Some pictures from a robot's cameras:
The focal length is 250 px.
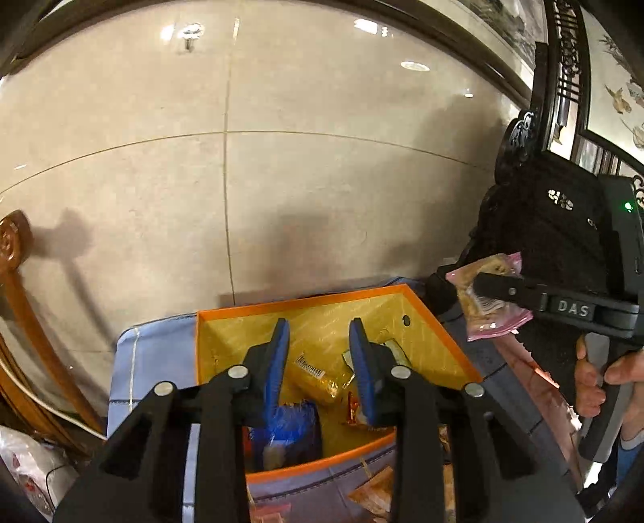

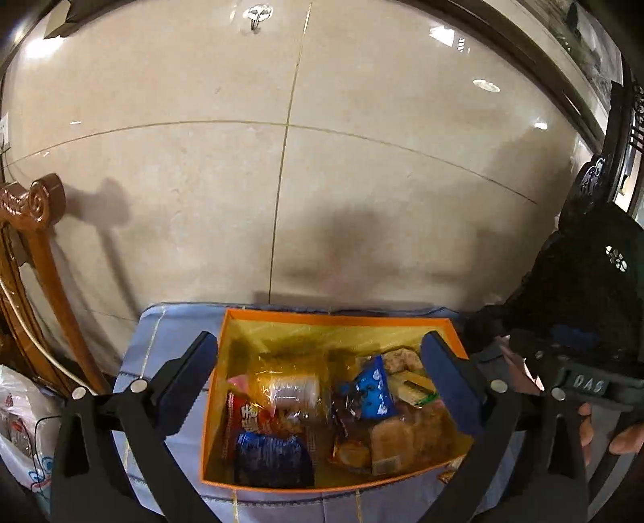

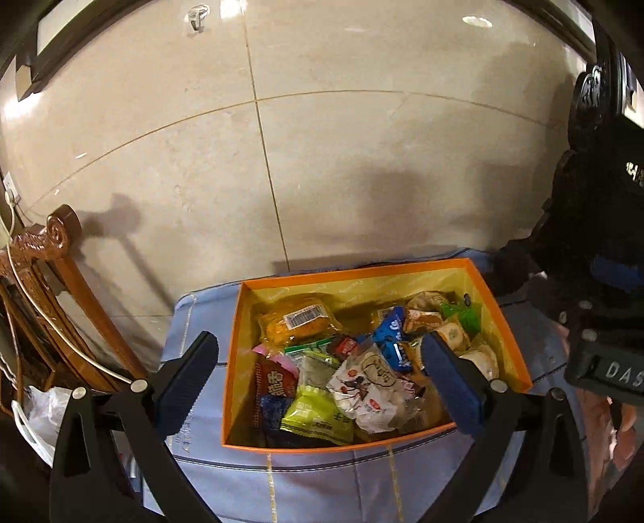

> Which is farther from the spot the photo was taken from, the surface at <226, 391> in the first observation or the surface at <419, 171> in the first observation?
the surface at <419, 171> in the first observation
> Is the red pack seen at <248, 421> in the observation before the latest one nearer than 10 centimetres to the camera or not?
no
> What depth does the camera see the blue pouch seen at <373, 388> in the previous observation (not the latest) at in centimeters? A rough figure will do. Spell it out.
twenty-eight centimetres
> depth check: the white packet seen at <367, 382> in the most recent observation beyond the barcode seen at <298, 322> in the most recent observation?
no
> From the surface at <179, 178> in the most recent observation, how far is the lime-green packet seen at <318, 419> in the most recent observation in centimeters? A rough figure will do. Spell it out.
thirty-five centimetres
